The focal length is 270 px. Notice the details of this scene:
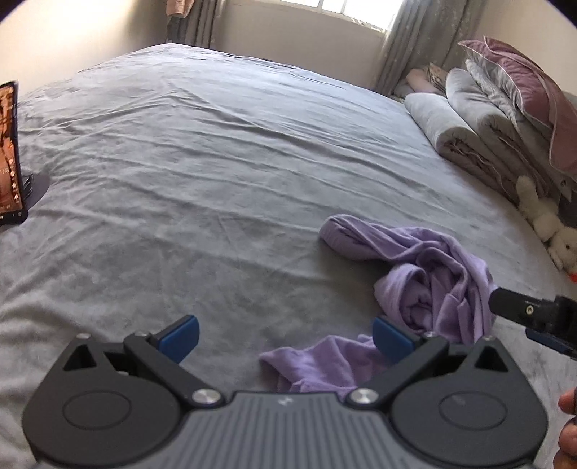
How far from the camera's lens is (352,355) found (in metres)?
0.184

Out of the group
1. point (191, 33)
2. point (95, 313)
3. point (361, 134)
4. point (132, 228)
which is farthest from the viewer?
point (191, 33)

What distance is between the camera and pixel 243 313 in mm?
197

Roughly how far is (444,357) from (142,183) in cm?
31.2

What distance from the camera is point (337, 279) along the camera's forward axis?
0.242m

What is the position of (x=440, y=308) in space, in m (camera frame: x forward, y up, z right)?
(0.201, -0.047, 0.134)

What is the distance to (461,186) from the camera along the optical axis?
53.3 centimetres

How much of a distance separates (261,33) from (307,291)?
8.068 ft

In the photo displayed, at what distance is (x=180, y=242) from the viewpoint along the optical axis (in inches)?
8.96

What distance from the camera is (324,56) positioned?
71.82 inches

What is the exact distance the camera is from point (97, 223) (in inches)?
8.38

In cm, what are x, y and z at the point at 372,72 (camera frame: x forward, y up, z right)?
(183.7, 155.3, 75.2)

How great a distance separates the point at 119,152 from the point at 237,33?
2.305 m

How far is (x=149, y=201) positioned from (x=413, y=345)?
265mm

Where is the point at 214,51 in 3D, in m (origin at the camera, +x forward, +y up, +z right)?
(1.126, 1.101, -0.382)

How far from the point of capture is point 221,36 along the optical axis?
1.761m

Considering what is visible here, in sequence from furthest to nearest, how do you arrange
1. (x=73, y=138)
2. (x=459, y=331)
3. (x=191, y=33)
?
1. (x=191, y=33)
2. (x=73, y=138)
3. (x=459, y=331)

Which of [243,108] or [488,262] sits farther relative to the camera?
[243,108]

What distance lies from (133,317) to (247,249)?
0.381 ft

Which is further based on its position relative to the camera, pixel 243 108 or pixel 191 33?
pixel 191 33

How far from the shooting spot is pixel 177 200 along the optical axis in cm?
26.5

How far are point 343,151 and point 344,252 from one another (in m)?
0.275
